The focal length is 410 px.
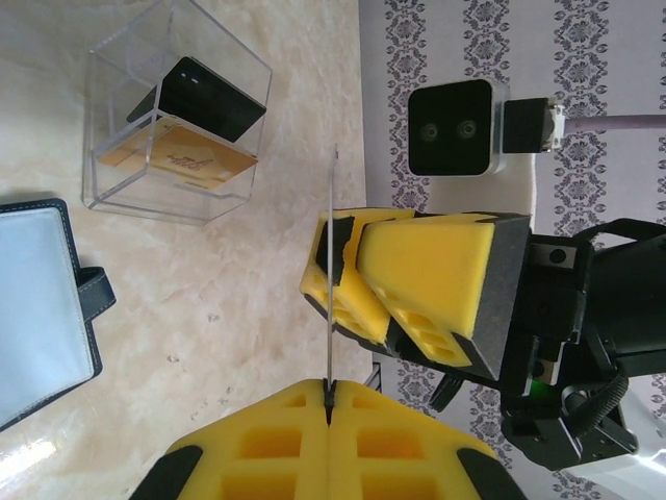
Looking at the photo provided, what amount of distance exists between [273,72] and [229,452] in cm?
43.2

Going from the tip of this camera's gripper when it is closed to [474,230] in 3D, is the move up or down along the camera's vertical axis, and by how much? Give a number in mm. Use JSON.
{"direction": "up", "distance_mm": 41}

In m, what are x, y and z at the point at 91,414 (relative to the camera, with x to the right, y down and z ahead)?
(-0.138, 0.094, 0.238)

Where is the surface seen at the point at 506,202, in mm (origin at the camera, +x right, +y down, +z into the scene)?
(82, -23, 186)

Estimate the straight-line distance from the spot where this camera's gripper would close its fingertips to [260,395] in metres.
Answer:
0.337

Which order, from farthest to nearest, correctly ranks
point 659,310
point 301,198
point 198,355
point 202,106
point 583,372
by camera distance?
point 301,198 → point 198,355 → point 202,106 → point 583,372 → point 659,310

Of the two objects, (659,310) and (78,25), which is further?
(78,25)

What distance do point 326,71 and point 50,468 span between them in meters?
0.531

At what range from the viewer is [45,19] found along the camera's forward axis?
216 millimetres

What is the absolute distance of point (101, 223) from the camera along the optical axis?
24.6 cm

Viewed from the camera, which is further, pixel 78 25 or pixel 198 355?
pixel 198 355

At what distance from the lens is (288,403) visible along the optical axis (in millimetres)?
79

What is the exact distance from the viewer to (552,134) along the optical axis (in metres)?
0.172

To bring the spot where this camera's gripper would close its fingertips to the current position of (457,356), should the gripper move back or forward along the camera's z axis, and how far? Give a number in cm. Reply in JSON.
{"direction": "forward", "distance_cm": 4.0}

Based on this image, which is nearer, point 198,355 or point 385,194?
point 198,355

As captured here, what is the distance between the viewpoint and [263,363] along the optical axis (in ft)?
1.358

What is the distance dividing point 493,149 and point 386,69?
0.627 metres

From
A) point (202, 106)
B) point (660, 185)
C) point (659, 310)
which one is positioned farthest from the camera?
point (660, 185)

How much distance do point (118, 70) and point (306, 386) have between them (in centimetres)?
25.7

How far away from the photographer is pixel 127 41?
0.264 metres

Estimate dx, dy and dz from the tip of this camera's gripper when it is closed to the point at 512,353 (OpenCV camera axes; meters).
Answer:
(0.071, 0.004, 0.062)

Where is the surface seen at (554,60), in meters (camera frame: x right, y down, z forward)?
(0.354, -0.298, 0.628)

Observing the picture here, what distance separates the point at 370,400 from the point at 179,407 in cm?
26.7

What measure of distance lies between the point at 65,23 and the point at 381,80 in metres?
0.593

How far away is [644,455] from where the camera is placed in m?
0.254

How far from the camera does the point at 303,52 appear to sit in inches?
19.78

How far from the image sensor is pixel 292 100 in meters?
0.475
